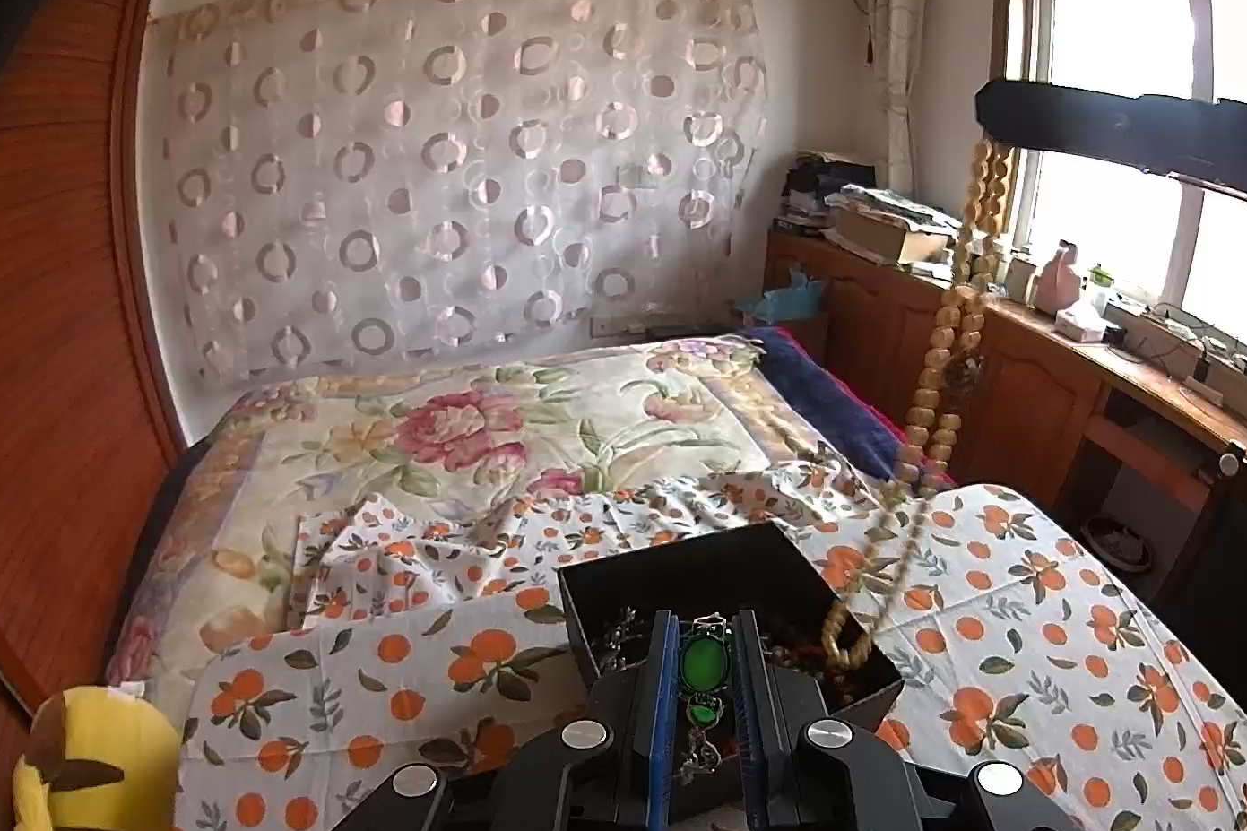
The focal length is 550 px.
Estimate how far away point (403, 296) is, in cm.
166.6
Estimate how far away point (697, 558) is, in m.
0.306
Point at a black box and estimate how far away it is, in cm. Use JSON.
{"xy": [749, 566], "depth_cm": 32.0}
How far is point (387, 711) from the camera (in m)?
0.248
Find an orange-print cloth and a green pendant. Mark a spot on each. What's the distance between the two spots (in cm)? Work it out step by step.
Orange-print cloth: at (1027, 659), depth ≈ 31.1 cm
Green pendant: at (704, 663), depth ≈ 11.3 cm
Difference in the image plane ≈ 22.8 cm
Depth difference = 31.1 - 11.3 = 19.8 cm
Straight-line distance = √(difference in the image plane² + depth difference²) = √(22.8² + 19.8²) = 30.2 cm
